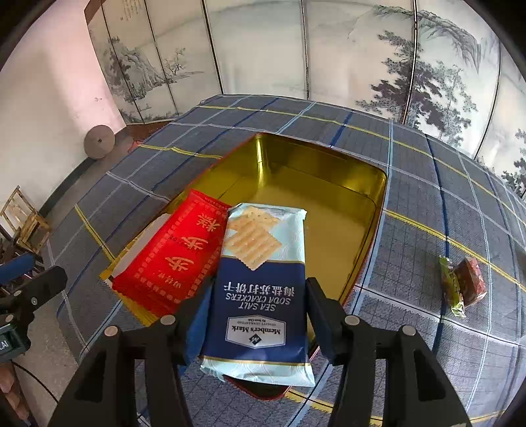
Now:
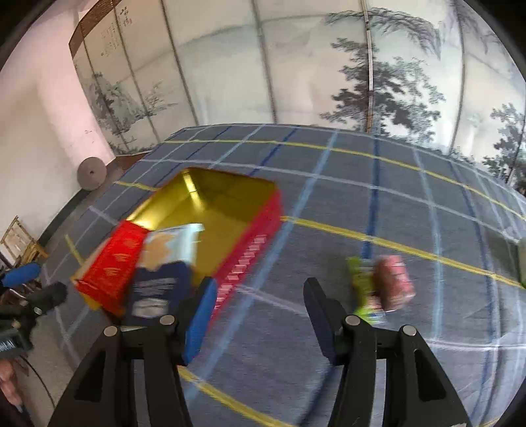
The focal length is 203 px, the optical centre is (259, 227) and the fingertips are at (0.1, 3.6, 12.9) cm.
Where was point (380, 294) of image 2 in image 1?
[463, 291]
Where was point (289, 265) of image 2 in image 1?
[392, 261]
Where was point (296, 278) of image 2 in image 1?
[401, 275]
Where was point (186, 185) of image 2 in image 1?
[257, 152]
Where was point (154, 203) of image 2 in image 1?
[218, 170]
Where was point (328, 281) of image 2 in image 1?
[424, 278]
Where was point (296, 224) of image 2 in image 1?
[389, 216]
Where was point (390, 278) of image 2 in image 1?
[475, 277]
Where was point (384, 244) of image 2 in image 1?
[456, 245]
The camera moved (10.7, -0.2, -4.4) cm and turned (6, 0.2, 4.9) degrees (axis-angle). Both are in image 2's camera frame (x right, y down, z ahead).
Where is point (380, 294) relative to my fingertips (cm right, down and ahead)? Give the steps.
Match in image 1: (463, 291)
Lens distortion: too large to triangulate
Estimated depth ≈ 15.7 cm
Right of the camera ≈ 11.4 cm
Down from the camera ≈ 6.2 cm
From the fingertips = (right, down, depth) - fingertips = (11.4, 6.2, 15.7) - (0.1, 3.6, 12.9) = (11.3, 2.6, 2.8) cm
Between the fingers? no
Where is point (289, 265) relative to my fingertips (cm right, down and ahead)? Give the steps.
Match in image 1: (392, 261)
Lens distortion: too large to triangulate
Estimated depth ≈ 21.6 cm
Right of the camera ≈ 3.3 cm
Down from the camera ≈ 4.2 cm
From the fingertips = (right, down, depth) - fingertips = (3.3, 4.2, 21.6) - (0.1, 3.6, 12.9) = (3.2, 0.6, 8.7) cm
Between the fingers? no
